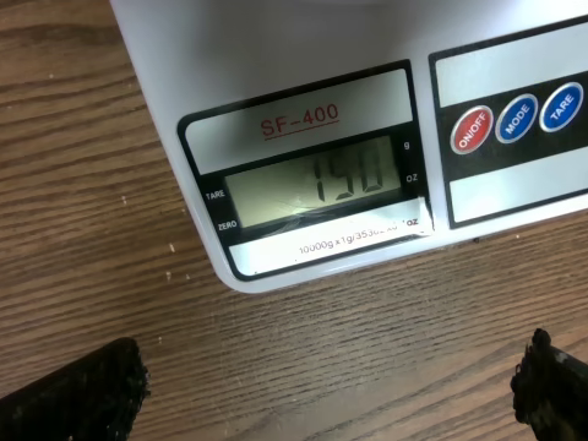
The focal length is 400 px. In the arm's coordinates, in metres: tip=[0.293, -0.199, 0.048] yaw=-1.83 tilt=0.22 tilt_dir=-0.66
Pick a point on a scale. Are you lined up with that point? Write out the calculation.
Scale: pixel (192, 74)
Where the gripper would land: (324, 272)
Error right in the picture ≈ -0.036 m
Error up in the picture ≈ 0.067 m
Picture right, in the arm's axes = (cos(yaw), sin(yaw)) = (cos(-1.83), sin(-1.83)) = (-0.256, -0.967)
Picture up, in the arm's axes = (-sin(yaw), cos(yaw)) = (0.967, -0.256)
Move = error right · picture right + error up · picture up = -0.036 · (-0.256, -0.967) + 0.067 · (0.967, -0.256) = (0.074, 0.018) m
New position = tip + move = (0.293, -0.199) + (0.074, 0.018) = (0.367, -0.181) m
Length of the move = √(0.074² + 0.018²) = 0.076 m
Lined up (within 0.02 m)? 0.076 ≥ 0.02, so no
